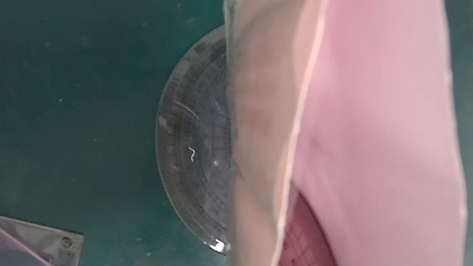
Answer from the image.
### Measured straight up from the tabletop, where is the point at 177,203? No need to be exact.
0 mm

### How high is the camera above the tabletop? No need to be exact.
167 mm

